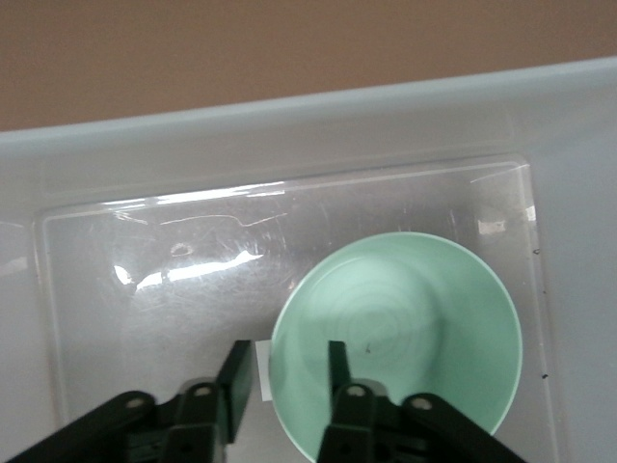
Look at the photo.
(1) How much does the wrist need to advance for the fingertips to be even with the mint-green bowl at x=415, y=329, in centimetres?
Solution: about 5.5 cm
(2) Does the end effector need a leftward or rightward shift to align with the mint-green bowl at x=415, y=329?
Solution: right
